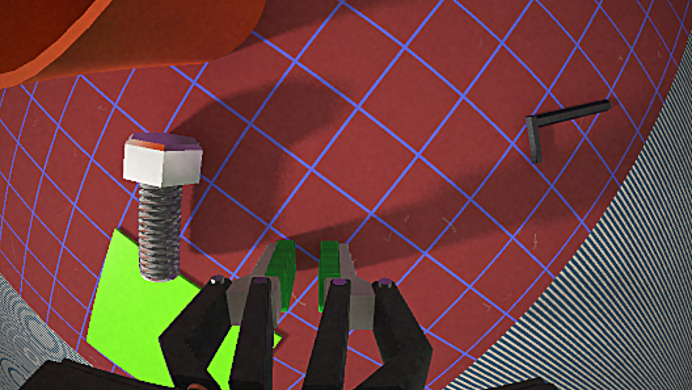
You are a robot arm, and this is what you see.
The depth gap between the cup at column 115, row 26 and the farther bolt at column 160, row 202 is 8cm.
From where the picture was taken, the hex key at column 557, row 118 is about 13cm away.
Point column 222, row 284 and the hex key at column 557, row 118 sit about 16cm from each other.
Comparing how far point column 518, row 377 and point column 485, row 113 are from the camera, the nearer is point column 485, row 113.
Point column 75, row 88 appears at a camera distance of 13cm.
